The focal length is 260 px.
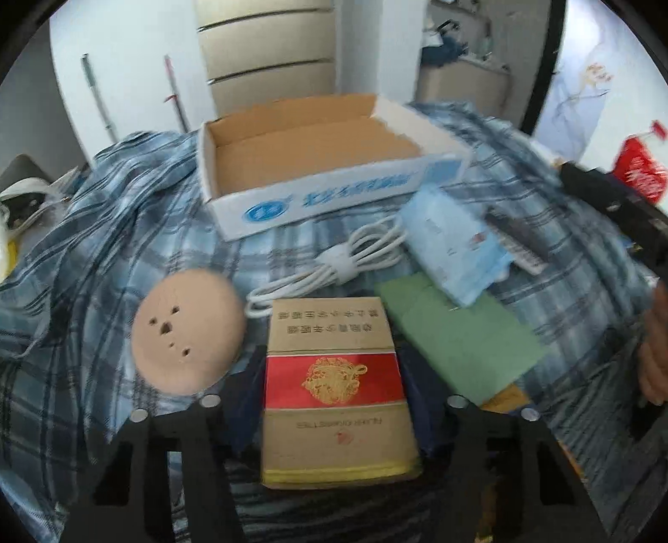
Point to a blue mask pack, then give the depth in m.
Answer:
(454, 243), 0.137 m

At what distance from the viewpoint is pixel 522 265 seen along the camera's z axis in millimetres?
163

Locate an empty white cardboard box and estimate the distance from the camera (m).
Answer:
(317, 201), 0.186 m

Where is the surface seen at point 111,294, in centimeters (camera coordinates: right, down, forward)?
(-18.1, 1.6, 15.3)

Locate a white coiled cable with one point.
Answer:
(334,264)

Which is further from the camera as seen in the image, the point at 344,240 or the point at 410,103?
the point at 410,103

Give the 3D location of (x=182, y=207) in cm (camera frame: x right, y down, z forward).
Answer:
(-14.7, -6.4, 21.7)

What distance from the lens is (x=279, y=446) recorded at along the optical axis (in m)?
0.074

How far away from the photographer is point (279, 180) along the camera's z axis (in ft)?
0.752

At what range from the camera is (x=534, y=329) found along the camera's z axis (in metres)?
0.144

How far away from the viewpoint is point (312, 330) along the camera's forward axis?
0.112 m

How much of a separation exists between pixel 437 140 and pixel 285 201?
0.192 m

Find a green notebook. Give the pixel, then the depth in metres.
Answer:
[456, 336], 0.123 metres

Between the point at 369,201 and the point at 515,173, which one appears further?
the point at 515,173

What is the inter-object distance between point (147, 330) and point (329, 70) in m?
1.153

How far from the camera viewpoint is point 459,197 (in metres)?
0.226

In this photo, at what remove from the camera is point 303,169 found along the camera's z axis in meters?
0.241

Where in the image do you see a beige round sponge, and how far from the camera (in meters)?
(188,332), 0.127 meters

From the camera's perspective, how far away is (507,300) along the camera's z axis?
6.23 inches

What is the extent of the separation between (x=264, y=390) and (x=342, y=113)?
13.49 inches

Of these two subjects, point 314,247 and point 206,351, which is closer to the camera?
point 206,351

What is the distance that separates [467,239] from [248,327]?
5.31 inches
